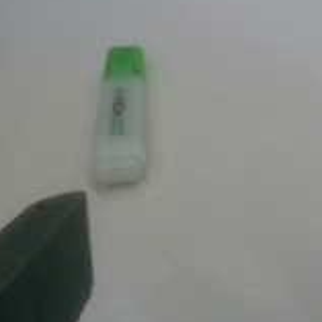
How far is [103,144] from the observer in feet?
0.725

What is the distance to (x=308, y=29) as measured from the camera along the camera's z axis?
32.7cm

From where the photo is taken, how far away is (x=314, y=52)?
30.0cm

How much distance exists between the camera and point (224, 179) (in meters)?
0.214

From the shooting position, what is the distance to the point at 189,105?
264 millimetres

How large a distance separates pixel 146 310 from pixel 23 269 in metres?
0.103

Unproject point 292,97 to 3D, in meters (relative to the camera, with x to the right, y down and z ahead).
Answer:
(0.079, -0.038, 0.261)

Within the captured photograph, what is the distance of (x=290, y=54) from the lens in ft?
0.987

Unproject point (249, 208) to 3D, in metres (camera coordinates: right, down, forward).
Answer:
(0.040, 0.021, 0.198)

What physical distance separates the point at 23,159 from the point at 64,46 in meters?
0.123

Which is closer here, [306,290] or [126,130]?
[306,290]

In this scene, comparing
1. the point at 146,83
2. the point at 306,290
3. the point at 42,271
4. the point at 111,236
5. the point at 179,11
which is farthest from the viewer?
the point at 179,11

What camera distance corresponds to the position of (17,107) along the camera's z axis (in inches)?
10.93

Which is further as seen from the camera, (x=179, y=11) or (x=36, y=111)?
(x=179, y=11)

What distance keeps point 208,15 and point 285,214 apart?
0.709ft

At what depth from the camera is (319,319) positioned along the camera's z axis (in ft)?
0.503

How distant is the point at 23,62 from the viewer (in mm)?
320

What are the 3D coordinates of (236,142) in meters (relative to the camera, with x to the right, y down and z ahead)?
(0.041, -0.010, 0.234)

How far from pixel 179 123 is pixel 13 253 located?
184mm

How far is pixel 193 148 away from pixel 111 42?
13.9 centimetres

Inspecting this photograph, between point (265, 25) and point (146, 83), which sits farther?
point (265, 25)

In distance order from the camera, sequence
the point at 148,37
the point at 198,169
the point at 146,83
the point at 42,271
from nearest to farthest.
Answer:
1. the point at 42,271
2. the point at 198,169
3. the point at 146,83
4. the point at 148,37

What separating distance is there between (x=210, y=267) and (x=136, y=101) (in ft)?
0.357
